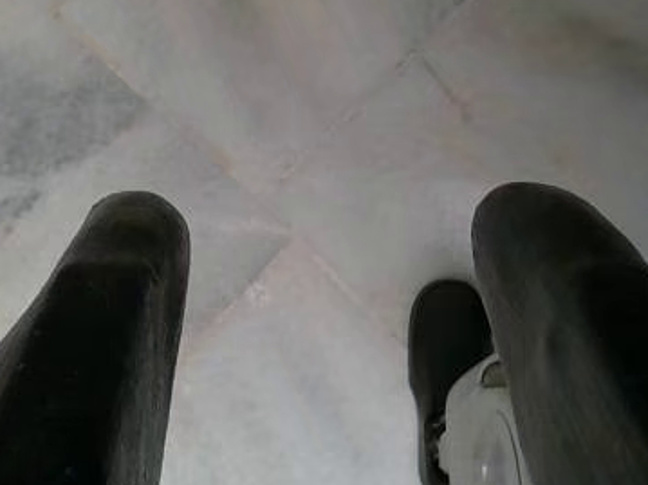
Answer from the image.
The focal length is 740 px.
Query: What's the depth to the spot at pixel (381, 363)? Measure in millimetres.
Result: ~667 millimetres
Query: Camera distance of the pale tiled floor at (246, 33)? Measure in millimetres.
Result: ~662 millimetres
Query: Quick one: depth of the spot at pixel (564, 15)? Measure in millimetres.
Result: ~646 millimetres
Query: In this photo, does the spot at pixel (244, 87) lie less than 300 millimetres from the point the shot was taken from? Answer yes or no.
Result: no
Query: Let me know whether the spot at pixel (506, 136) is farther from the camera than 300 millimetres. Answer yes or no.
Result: yes
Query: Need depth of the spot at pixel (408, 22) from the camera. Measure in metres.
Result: ~0.654 metres
